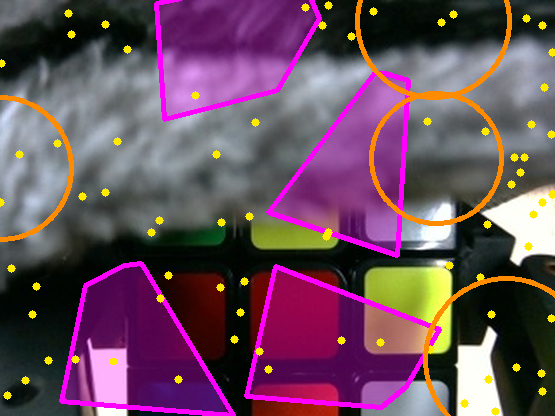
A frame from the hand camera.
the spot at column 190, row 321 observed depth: 0.07 m
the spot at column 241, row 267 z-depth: 0.07 m
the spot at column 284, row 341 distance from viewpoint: 0.07 m
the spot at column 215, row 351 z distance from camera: 0.07 m
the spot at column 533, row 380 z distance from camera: 0.06 m
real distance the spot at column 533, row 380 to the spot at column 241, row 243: 0.05 m
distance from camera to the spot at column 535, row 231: 0.18 m
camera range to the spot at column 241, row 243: 0.07 m
